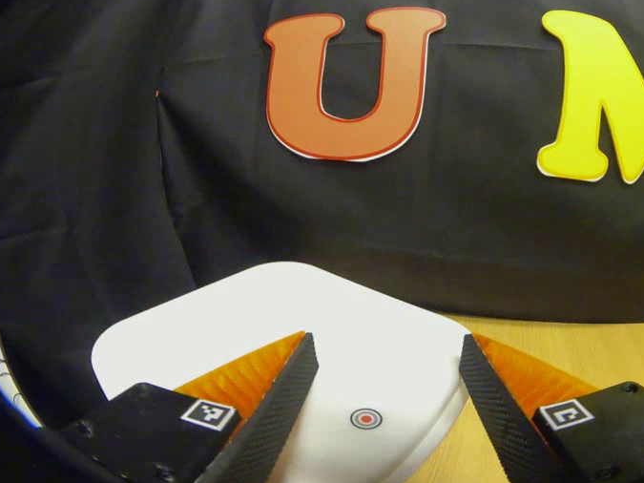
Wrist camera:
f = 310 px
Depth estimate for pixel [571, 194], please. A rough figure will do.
Approximately 31 cm.
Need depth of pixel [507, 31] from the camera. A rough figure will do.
26 cm.
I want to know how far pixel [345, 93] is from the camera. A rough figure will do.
The depth is 40 cm.
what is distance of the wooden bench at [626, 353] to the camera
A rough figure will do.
The wooden bench at [626, 353] sits about 33 cm away.
